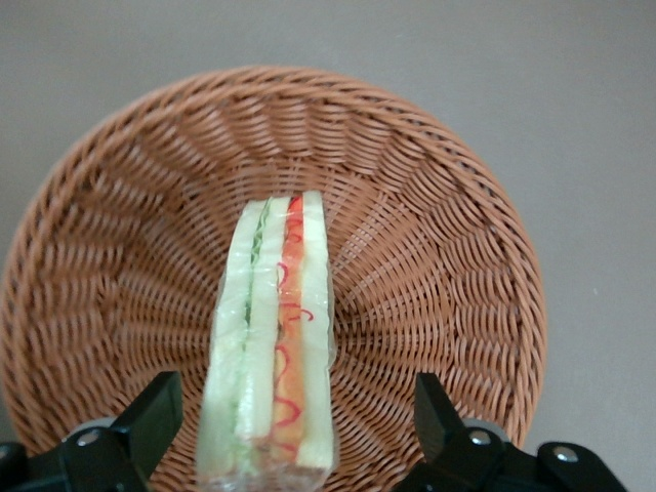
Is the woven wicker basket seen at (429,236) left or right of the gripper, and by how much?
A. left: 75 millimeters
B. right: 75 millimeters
B

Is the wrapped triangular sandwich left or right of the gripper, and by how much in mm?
left: 10 millimeters

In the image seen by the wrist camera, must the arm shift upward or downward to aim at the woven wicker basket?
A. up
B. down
A

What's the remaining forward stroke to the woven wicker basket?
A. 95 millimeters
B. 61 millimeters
A

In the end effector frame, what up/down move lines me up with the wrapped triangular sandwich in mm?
up: 17 millimeters

